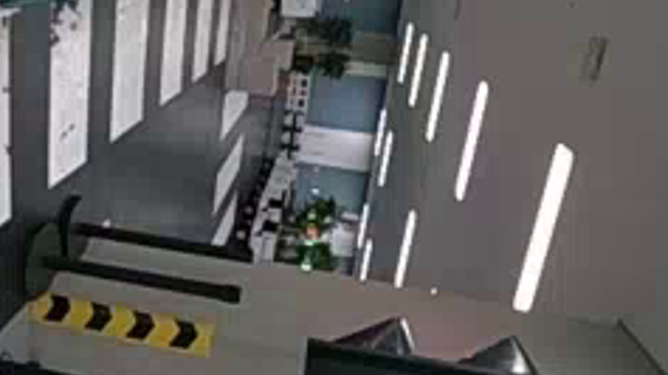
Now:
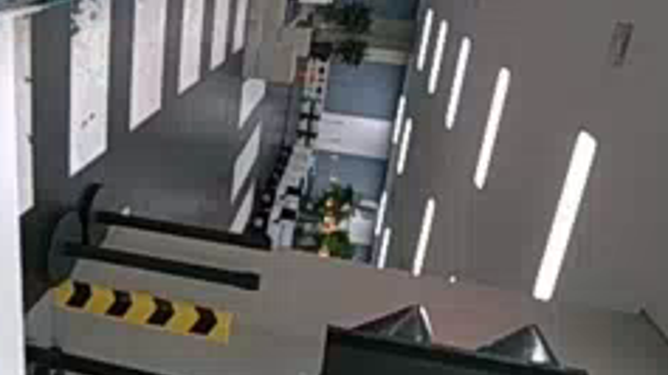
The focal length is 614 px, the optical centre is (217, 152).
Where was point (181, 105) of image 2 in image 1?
[163, 117]
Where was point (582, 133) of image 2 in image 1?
[559, 147]
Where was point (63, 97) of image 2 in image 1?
[42, 107]
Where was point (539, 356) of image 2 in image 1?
[519, 368]
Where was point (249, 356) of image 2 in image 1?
[229, 370]
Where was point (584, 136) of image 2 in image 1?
[562, 150]
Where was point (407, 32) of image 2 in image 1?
[388, 46]
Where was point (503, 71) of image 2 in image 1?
[481, 84]
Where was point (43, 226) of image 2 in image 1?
[20, 238]
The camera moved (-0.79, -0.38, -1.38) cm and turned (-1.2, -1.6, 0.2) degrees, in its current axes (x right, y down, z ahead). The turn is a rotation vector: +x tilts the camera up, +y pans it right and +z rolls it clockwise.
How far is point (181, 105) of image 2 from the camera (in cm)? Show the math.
Same point in image 1: (163, 117)
Lens distortion: small
With the camera's turn undone = (163, 117) rotated by (1.2, 1.6, -0.2) degrees = (180, 104)
Parallax in x = 180 - 181 = -1 px, too small to triangulate
Depth ~ 441.4 cm
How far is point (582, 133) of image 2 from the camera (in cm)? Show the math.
Same point in image 1: (559, 147)
Lens distortion: small
With the camera's turn undone = (559, 147) rotated by (1.2, 1.6, -0.2) degrees = (582, 133)
Parallax in x = 582 - 582 = 0 px, too small to triangulate
Depth ~ 396.4 cm
